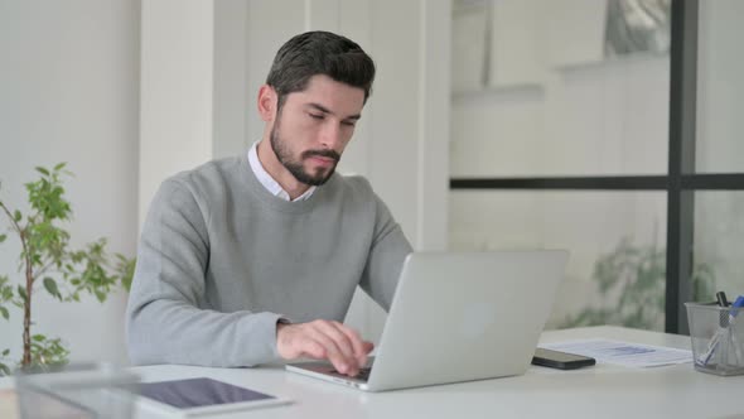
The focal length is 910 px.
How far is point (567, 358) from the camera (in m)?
1.778
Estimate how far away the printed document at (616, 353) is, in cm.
198.2
